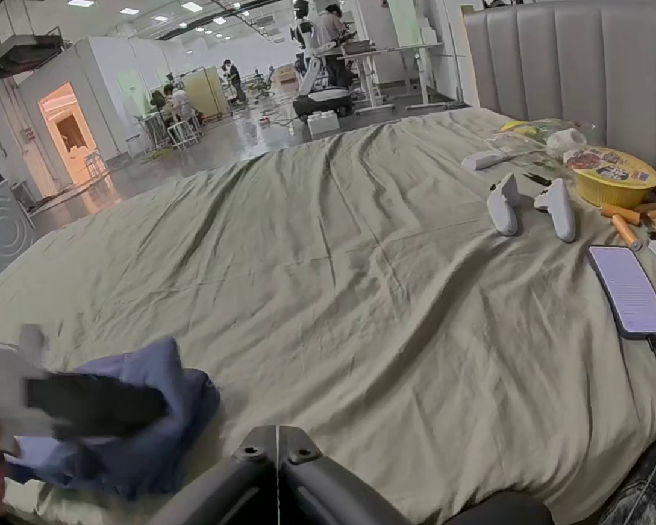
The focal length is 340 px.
Of pixel (269, 358) and pixel (492, 225), which has the smaller depth?
A: pixel (492, 225)
B: pixel (269, 358)
Answer: B: pixel (269, 358)
Check whether pixel (491, 67) lies at a greater depth than pixel (118, 80).
A: No
B: Yes
Answer: A: No
Work out how far pixel (211, 352) is from the camera's viewpoint.
A: 14.9 inches
B: 28.8 inches
C: 55.7 inches
Answer: A: 14.9 inches
which is deeper pixel (134, 20) or pixel (438, 524)
A: pixel (134, 20)
B: pixel (438, 524)
Answer: A: pixel (134, 20)
Estimate the distance that separates pixel (438, 524) and pixel (134, 20).
A: 343.3 inches
B: 164.6 inches
Answer: A: 343.3 inches
In the actual world, pixel (491, 67) is how far from pixel (118, 80)?
A: 93.0 inches
B: 166.5 inches
C: 298.3 inches
Answer: C: 298.3 inches
